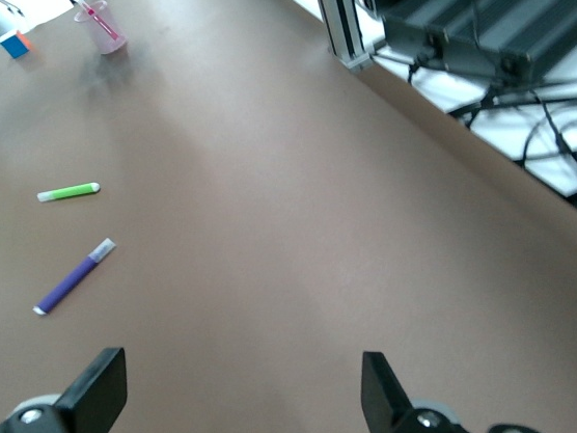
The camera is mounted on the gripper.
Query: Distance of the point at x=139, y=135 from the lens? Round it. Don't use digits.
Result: seventy-two centimetres
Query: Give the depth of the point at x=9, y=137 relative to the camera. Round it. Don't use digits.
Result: ninety-two centimetres
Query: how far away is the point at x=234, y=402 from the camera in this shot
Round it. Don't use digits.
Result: thirty-seven centimetres
